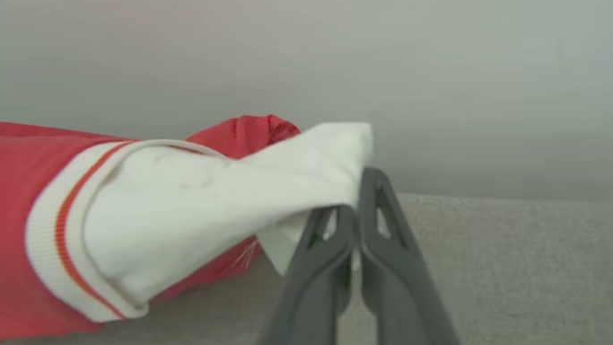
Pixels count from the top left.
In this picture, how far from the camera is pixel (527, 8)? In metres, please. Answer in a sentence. Pixel (527, 8) sits 0.282 metres from the camera.
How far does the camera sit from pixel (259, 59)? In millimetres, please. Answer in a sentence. Pixel (259, 59) sits 347 millimetres from the camera.
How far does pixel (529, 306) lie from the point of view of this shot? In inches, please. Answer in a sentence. From the lens, pixel (529, 306) is about 7.6 inches away.
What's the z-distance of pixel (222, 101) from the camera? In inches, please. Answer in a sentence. The range from the camera to pixel (222, 101) is 15.2 inches.
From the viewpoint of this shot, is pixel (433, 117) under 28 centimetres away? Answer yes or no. no
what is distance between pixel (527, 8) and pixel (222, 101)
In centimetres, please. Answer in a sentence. distance from pixel (527, 8) to pixel (222, 101) is roughly 25.2 centimetres
